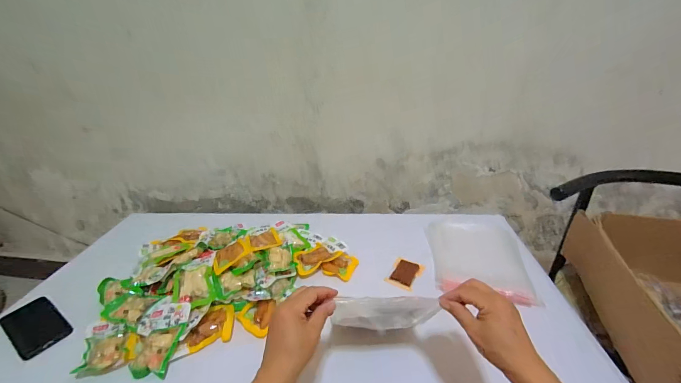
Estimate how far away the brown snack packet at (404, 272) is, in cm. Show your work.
Endpoints: (415, 262), (400, 288)
Physical span ≈ 6.9 cm
Span in the image = √((415 - 400)² + (288 - 262)²) = 30 px
Focal length ≈ 300 px
Depth = focal length · physical span / span in the image = 300 · 6.9 / 30 = 69.0 cm
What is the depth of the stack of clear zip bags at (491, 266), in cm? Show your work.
Endpoints: (429, 224), (541, 304)
Physical span ≈ 33.9 cm
Span in the image = √((541 - 429)² + (304 - 224)²) = 138 px
Depth = focal length · physical span / span in the image = 300 · 33.9 / 138 = 73.7 cm
